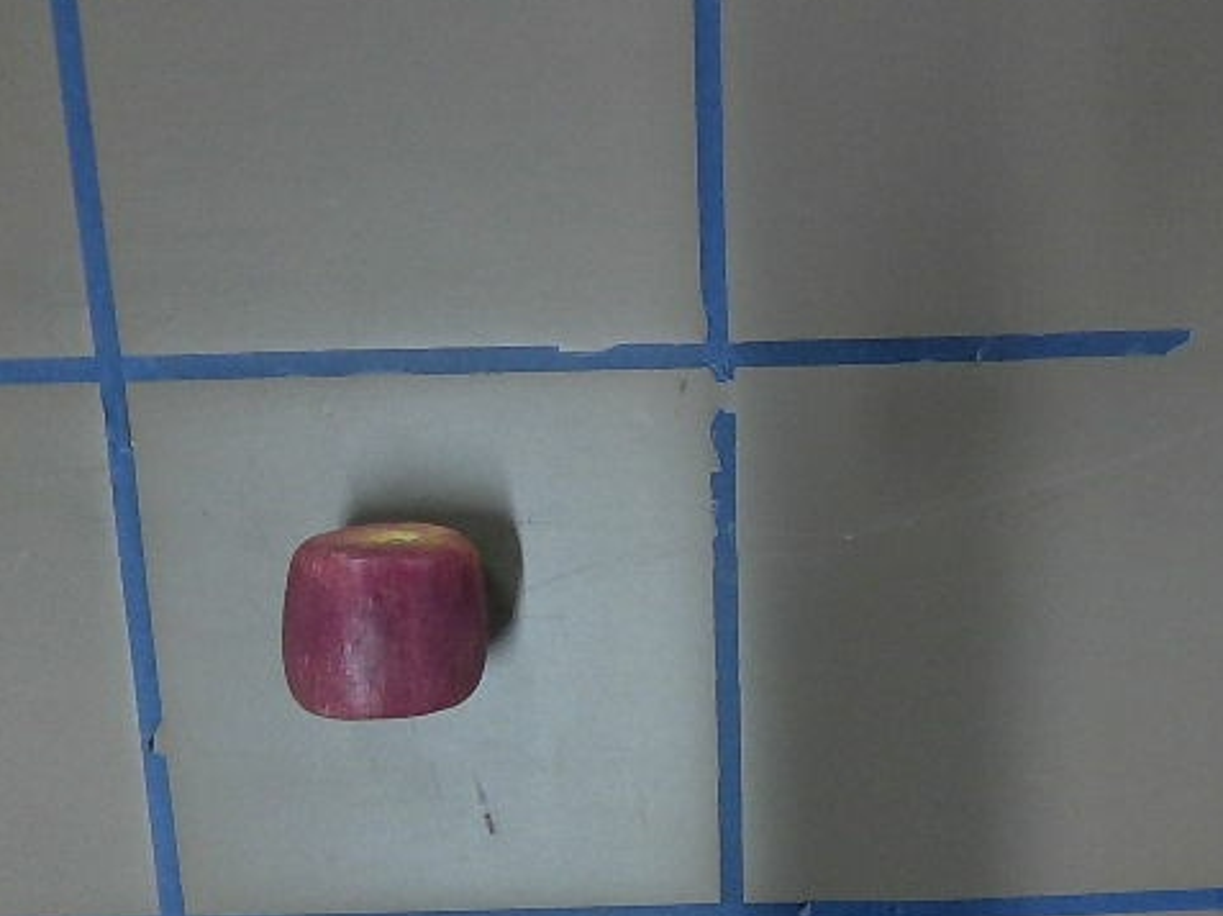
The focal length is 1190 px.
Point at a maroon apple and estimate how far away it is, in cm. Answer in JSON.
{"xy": [388, 596], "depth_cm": 42.4}
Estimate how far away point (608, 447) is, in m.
0.475
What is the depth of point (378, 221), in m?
0.456
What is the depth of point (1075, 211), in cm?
45.7
